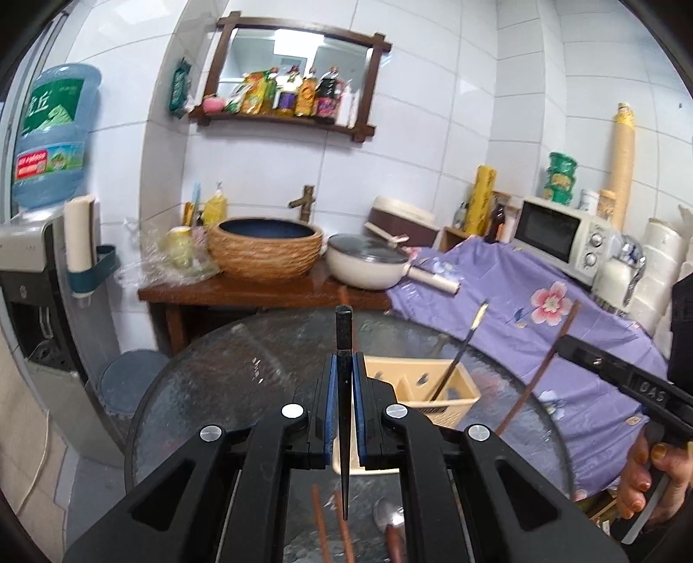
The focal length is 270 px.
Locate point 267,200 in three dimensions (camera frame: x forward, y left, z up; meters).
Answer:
(1.045, 0.330, 0.385)

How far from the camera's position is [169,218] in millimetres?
818

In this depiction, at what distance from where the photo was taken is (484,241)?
1.072 m

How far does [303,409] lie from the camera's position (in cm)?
8.2

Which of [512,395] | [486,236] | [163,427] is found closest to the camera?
[163,427]

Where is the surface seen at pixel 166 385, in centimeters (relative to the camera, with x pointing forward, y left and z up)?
(35.9, 30.8, -16.2)

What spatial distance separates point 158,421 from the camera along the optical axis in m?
0.291

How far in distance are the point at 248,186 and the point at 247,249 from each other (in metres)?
0.460

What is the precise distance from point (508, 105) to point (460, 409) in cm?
155.0

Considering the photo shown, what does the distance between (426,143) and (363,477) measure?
1321mm

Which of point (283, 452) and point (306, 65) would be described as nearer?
point (283, 452)

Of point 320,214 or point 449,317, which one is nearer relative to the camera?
point 449,317

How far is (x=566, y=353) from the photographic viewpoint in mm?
142

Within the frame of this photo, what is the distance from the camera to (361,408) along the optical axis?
0.082 metres

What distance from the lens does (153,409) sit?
0.305 meters

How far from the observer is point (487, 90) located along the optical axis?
1.022 meters

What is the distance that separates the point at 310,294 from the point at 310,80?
838 millimetres

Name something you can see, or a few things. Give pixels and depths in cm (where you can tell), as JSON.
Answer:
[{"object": "black chopstick", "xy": [344, 342], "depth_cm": 11.8}, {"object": "gold band", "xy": [478, 315]}, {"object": "brown chopstick", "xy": [542, 368]}, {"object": "metal spoon", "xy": [390, 518], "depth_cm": 22.5}, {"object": "glass table", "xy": [225, 381]}]
